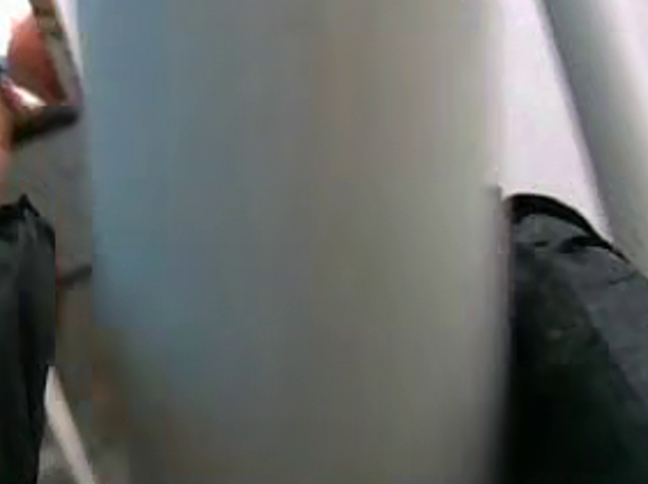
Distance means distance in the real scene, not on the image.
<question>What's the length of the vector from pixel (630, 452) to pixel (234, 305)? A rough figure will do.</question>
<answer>0.03 m</answer>
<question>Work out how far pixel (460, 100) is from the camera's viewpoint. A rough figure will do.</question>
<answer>0.07 m</answer>
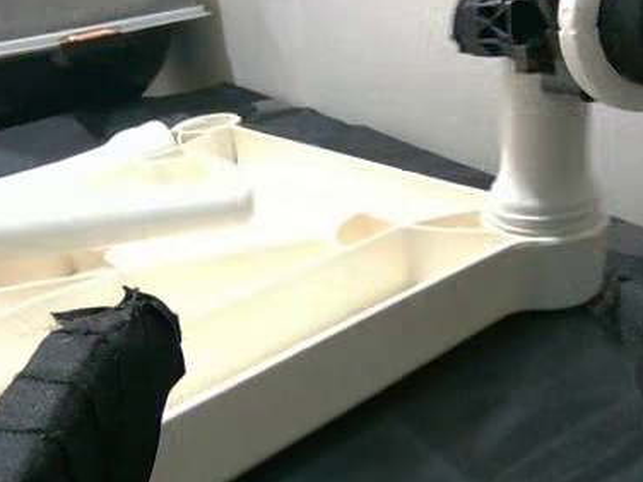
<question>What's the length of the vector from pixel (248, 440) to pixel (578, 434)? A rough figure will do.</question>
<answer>0.12 m</answer>
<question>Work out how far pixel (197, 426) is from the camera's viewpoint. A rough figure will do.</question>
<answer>0.23 m</answer>
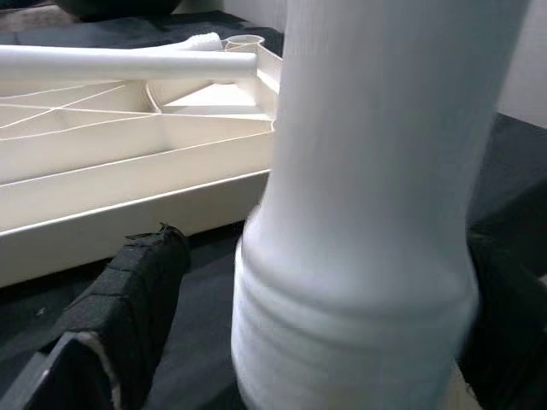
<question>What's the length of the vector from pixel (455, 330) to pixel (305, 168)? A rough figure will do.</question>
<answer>0.04 m</answer>
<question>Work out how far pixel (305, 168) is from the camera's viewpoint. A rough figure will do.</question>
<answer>0.06 m</answer>
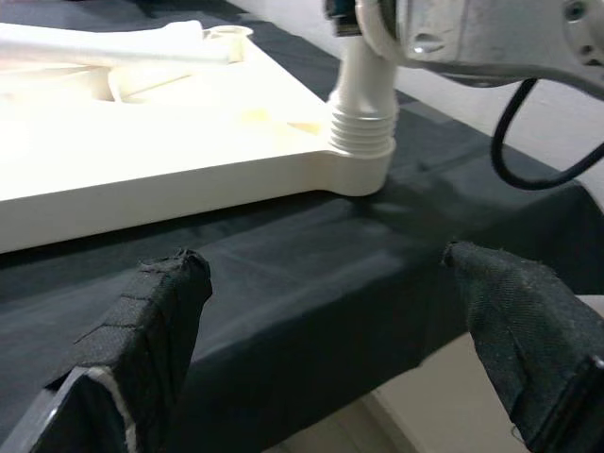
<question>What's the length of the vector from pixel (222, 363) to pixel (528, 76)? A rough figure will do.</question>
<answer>0.19 m</answer>
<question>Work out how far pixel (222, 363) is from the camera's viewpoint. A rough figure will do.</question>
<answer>0.19 m</answer>
